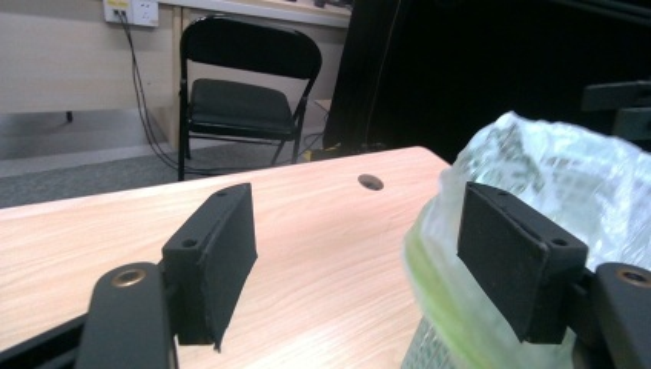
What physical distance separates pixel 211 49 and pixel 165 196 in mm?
703

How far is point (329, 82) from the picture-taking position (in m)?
1.936

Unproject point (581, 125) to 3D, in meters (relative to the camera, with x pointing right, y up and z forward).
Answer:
(0.856, 0.199, 1.108)

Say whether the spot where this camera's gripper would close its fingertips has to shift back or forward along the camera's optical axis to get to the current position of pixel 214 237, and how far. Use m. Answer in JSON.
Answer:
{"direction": "back", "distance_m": 0.040}

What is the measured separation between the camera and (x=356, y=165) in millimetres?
655

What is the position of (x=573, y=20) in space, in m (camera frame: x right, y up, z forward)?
(0.813, 0.539, 1.086)

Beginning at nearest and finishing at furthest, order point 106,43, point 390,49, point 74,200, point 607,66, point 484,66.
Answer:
point 74,200 < point 607,66 < point 106,43 < point 484,66 < point 390,49

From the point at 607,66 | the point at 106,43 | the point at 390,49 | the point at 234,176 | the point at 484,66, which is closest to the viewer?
the point at 234,176

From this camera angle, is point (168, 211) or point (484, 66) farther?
point (484, 66)

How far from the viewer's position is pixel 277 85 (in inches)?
63.68

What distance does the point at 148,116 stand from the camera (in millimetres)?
1523

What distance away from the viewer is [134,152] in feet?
5.041

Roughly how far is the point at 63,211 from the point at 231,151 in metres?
1.391

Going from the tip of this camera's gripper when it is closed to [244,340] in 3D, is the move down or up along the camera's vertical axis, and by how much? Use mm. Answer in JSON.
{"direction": "down", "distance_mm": 145}

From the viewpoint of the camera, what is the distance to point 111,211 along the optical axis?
41.3 cm

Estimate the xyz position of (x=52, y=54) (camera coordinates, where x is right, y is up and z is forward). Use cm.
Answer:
(-94.3, 44.9, 114.2)

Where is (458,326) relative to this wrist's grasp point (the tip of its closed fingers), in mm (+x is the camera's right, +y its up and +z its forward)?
(49, -55, 33)

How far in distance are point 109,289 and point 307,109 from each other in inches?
84.20

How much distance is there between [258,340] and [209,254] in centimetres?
29.7

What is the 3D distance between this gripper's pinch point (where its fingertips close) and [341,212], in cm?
41.0

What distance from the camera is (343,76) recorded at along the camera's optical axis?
63.85 inches

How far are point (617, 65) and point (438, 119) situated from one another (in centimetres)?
65.7

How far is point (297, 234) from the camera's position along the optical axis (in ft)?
1.509

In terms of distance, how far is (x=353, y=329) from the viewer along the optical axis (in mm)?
363

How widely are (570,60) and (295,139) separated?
38.70 inches

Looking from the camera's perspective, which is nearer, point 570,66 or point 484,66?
point 570,66

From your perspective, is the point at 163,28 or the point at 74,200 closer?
the point at 74,200
